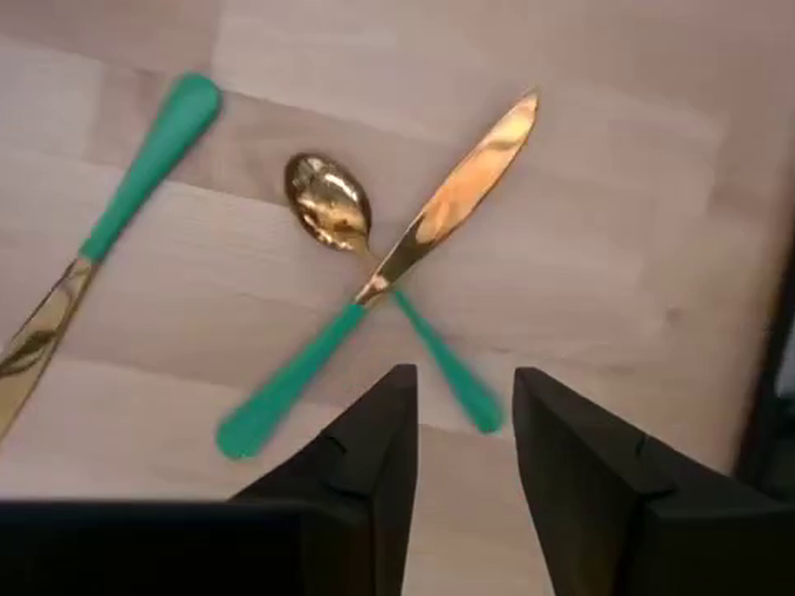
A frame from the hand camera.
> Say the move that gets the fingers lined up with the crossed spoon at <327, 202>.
5.7 centimeters to the left and 0.4 centimeters up in the gripper's own frame.
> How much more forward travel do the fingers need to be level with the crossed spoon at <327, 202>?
Close to 17.3 centimeters.
